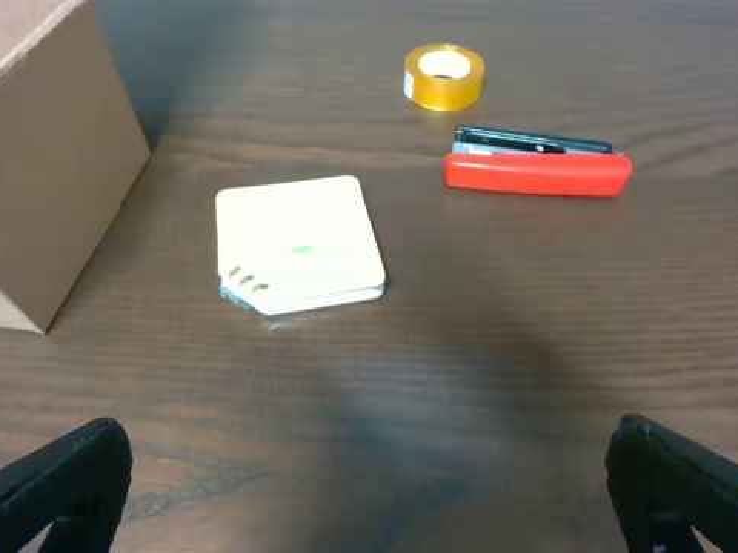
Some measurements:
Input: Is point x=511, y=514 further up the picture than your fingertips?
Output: No.
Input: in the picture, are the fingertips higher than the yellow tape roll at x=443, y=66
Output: No.
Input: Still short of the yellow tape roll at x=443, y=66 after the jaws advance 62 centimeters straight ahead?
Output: No.
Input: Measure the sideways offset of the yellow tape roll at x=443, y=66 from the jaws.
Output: My estimate is 56 millimeters to the right.
